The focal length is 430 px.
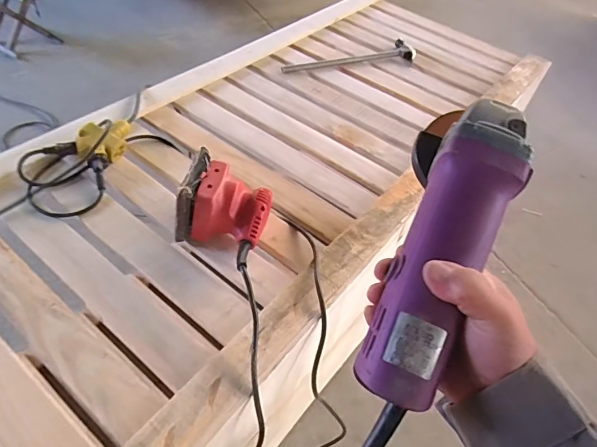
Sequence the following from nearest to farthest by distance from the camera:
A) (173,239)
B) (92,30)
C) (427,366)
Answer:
(427,366), (173,239), (92,30)

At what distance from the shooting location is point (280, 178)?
790 millimetres

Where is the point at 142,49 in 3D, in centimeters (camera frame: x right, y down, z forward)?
(-76.8, -85.6, 212.2)

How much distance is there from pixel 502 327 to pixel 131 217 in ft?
1.901

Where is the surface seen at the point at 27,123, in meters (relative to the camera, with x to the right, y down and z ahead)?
(-1.033, -0.383, 1.651)

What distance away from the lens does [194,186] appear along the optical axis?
60.7cm

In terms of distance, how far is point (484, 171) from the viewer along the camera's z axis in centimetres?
32.6

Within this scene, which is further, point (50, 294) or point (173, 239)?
point (173, 239)

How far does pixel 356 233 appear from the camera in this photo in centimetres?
69.2

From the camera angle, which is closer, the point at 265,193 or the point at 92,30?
the point at 265,193

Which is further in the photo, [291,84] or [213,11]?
[213,11]

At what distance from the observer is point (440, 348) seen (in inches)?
11.58

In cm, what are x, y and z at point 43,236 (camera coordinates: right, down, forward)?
(-38.9, 1.9, 65.9)

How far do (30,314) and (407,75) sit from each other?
0.918 m

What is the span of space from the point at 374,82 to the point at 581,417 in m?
0.909

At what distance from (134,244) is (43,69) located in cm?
168.0

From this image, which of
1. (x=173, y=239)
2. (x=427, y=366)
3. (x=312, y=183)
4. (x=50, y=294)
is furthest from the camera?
(x=312, y=183)

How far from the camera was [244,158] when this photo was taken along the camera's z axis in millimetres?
822

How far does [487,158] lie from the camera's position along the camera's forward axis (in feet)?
1.070

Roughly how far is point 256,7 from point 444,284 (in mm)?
2557

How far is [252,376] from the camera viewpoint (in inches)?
20.18

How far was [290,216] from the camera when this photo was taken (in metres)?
0.728

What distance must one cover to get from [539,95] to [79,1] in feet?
7.142
